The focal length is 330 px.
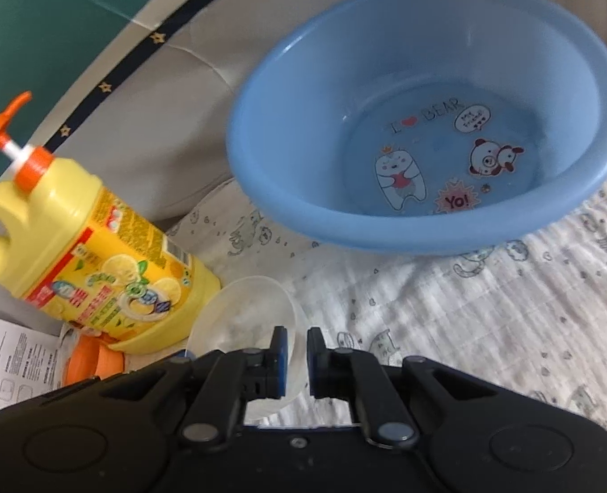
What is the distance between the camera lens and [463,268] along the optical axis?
0.647 ft

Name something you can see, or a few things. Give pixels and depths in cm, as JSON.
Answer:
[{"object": "blue basin", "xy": [284, 161], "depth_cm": 23.7}]

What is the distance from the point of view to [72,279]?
0.213 meters

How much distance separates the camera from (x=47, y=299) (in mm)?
223

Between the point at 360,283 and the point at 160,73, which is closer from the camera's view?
the point at 360,283

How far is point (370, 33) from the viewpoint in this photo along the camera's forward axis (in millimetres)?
260

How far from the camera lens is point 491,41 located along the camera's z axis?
0.211m

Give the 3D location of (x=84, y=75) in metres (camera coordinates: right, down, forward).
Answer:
(-0.230, -0.184, 0.261)

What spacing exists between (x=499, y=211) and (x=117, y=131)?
37.2 cm

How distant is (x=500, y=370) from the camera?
155mm

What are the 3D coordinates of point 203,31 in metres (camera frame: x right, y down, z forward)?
(-0.095, -0.207, 0.259)

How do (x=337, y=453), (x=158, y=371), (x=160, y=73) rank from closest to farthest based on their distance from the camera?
(x=337, y=453), (x=158, y=371), (x=160, y=73)

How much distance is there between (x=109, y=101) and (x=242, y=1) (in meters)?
0.184

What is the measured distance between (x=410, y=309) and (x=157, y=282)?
190 mm

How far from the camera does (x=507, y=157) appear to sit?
218mm

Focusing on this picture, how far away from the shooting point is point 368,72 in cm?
29.2

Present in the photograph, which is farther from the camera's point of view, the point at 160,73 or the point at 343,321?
the point at 160,73

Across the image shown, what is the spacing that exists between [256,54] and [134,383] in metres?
0.313
